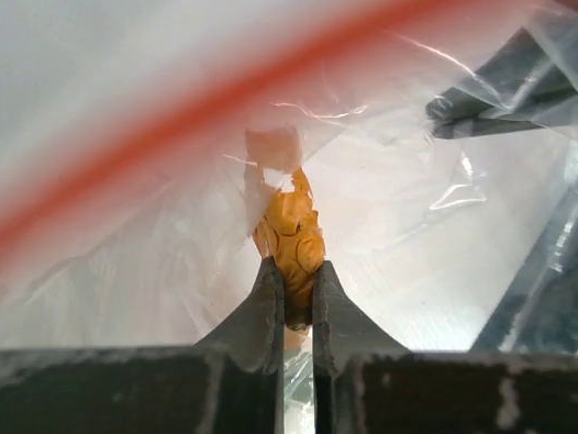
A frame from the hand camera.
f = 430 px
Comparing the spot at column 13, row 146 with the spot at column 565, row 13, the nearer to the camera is the spot at column 565, row 13.
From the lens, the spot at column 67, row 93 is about 191 millimetres away.
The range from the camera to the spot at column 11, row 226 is 174 millimetres.
